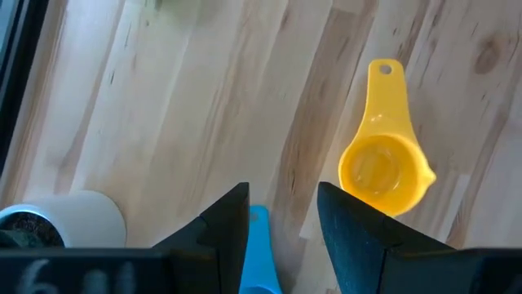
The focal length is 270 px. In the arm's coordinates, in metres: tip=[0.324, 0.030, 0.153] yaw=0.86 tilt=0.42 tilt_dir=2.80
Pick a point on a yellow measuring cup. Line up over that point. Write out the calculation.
Yellow measuring cup: at (387, 175)
Going straight down, the gripper lands at: (299, 174)
Gap right in the image ≈ 0.084 m
Gap up in the image ≈ -0.001 m
Image right, in the arm's axes = (cos(yaw), sin(yaw)) = (cos(0.86), sin(0.86)) = (0.652, 0.758)
Image up, in the arm's axes = (-sin(yaw), cos(yaw)) = (-0.758, 0.652)
Move = gap right · image right + gap up · image up = 0.084 · (0.652, 0.758) + (-0.001) · (-0.758, 0.652) = (0.056, 0.063) m
Goal = tip + move = (0.324, 0.030) + (0.056, 0.063) = (0.380, 0.093) m
Distance to move = √(0.056² + 0.063²) = 0.084 m
Lined up already (within 0.02 m)? 0.084 ≥ 0.02, so no
